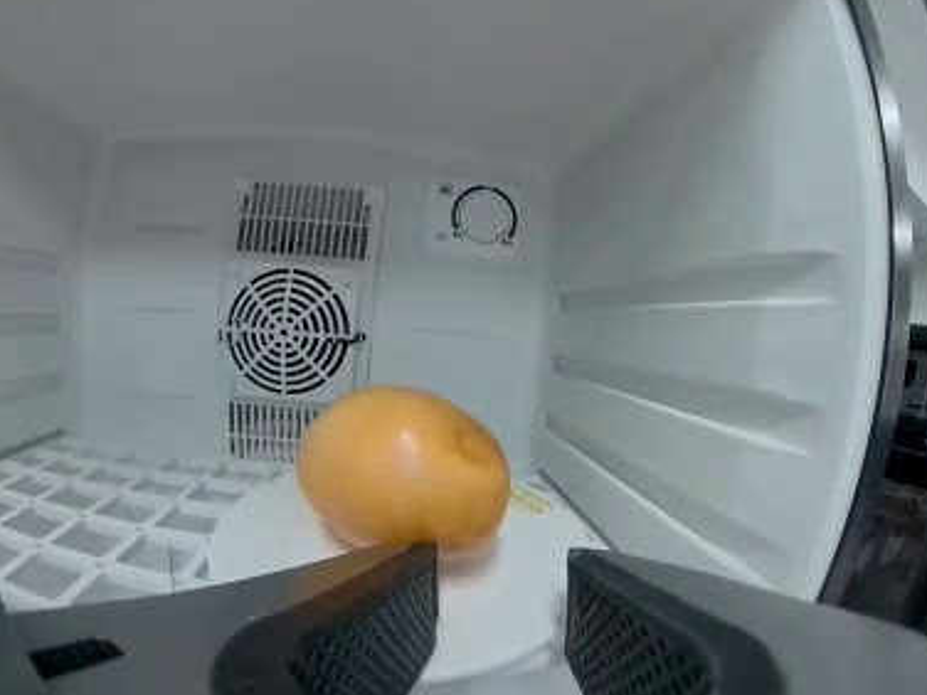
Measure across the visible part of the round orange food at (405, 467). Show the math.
Physical size ≈ 7.2 cm
Edges: (300, 458), (509, 476)
Size in pixels = √((509 - 300)² + (476 - 458)²) = 210 px
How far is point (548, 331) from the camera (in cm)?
26.1
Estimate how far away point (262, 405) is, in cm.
23.0
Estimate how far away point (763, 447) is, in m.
0.10
